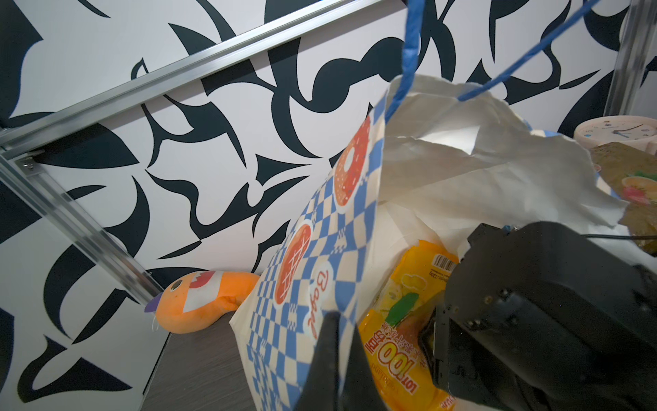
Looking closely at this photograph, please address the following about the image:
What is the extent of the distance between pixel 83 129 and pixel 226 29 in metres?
0.289

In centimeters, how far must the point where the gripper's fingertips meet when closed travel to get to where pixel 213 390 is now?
40.5

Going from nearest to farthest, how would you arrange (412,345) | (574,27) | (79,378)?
(412,345), (79,378), (574,27)

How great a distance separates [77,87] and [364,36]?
0.475 m

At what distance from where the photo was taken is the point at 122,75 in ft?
1.191

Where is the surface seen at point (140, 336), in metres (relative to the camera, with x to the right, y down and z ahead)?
(-0.418, 0.277, 0.483)

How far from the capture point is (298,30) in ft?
1.194

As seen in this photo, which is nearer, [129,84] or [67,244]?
[129,84]

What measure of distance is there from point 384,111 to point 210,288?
468mm

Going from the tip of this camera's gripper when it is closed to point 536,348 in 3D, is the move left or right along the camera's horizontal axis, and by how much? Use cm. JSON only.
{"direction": "right", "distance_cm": 8.3}

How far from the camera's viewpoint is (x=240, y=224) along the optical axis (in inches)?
20.29

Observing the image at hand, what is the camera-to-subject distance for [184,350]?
1.431 feet

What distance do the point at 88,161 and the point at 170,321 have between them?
301 millimetres

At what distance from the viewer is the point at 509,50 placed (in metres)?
0.481

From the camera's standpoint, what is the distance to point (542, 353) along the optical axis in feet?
0.310

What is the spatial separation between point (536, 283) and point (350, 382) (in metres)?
0.079

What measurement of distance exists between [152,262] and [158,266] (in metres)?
0.014

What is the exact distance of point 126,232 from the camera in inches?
18.51

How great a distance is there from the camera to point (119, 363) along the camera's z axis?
0.431 metres

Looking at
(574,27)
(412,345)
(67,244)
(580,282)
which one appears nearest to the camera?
(580,282)

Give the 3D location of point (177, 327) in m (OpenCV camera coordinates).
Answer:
(-0.289, 0.220, 0.411)

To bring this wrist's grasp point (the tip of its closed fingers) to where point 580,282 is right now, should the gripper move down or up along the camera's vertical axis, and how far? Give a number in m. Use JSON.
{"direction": "up", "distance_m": 0.021}

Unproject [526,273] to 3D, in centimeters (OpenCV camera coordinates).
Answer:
(7.5, 2.9, 9.1)

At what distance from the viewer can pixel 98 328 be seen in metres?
0.420

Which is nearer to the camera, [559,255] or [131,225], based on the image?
[559,255]

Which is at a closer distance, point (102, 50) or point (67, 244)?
point (102, 50)

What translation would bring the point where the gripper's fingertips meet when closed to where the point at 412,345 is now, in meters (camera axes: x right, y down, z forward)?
(0.066, 0.069, 0.103)
